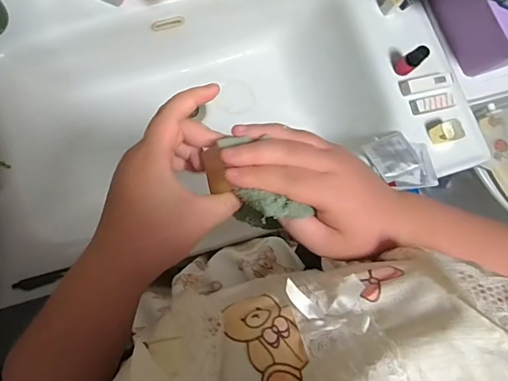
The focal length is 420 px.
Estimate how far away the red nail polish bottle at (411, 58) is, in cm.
62.1
